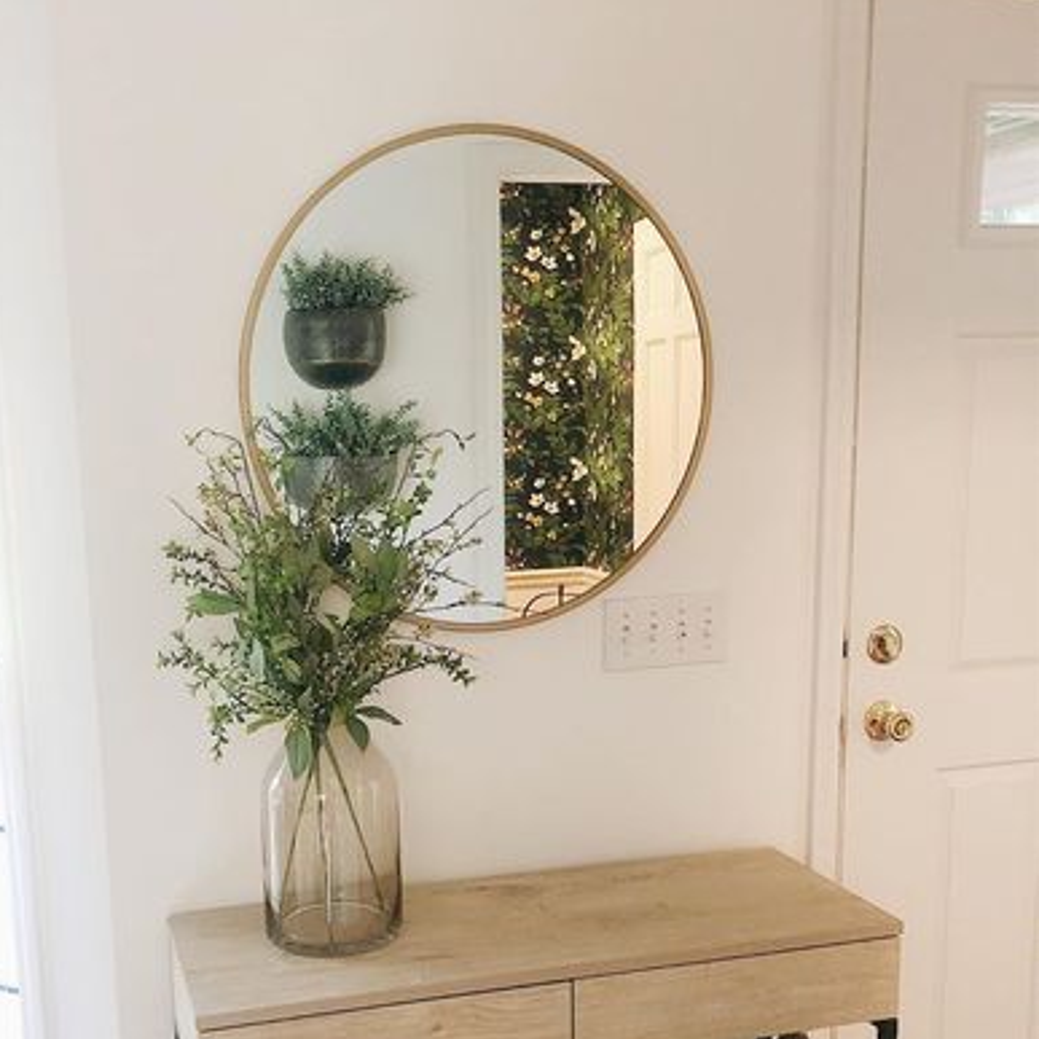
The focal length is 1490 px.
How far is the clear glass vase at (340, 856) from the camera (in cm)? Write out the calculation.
Edge pixels: (337, 727), (343, 955)
True span ≈ 32.8 cm
Apparent span = √((343 − 337)² + (955 − 727)²) = 228 px
Distance from the camera = focal length × true span ÷ apparent span = 1490 × 32.8 ÷ 228 = 214.4 cm
